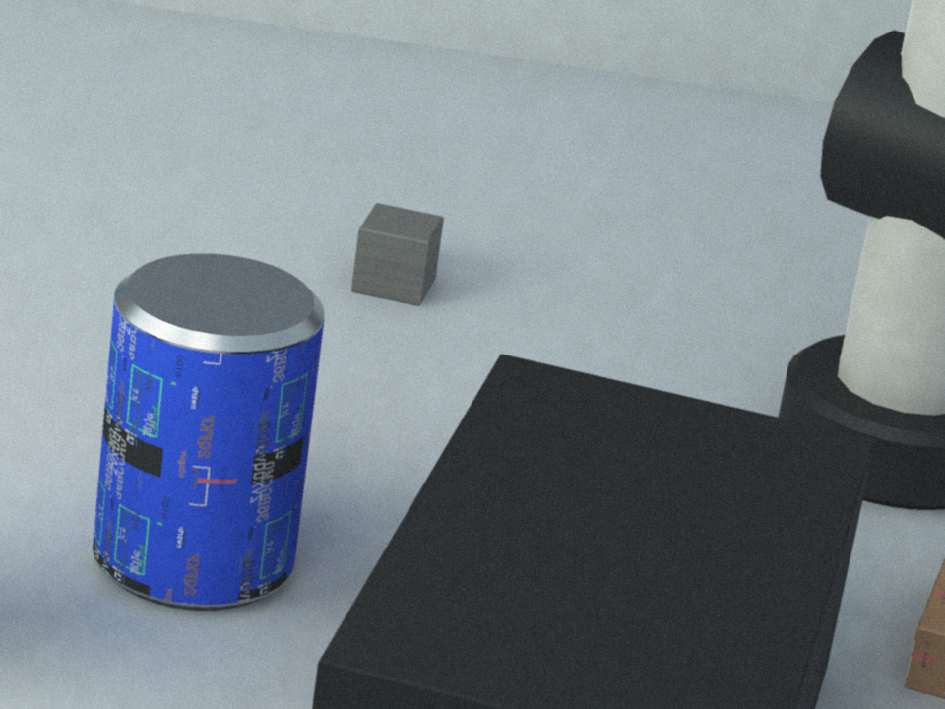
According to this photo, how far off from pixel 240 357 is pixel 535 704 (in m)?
0.210

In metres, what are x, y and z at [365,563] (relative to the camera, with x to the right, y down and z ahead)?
(-0.040, 0.078, 1.133)

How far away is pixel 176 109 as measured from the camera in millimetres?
1506

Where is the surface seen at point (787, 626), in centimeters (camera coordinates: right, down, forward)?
(9.7, 8.4, 94.3)

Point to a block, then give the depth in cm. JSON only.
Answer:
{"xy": [397, 254], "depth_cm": 133.0}

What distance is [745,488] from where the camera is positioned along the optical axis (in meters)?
1.021

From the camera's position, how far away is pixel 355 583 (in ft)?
3.672

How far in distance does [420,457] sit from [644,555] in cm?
25.5

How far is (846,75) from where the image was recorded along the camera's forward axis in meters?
1.628

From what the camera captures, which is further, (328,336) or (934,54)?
(328,336)

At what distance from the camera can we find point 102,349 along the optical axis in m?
1.262

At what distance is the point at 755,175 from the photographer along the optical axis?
152.7 centimetres

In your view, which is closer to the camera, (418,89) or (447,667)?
(447,667)

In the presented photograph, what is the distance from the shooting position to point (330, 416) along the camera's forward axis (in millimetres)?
1235

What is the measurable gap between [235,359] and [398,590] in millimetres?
142

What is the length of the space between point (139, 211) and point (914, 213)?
38.3 cm

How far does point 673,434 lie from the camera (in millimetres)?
1049
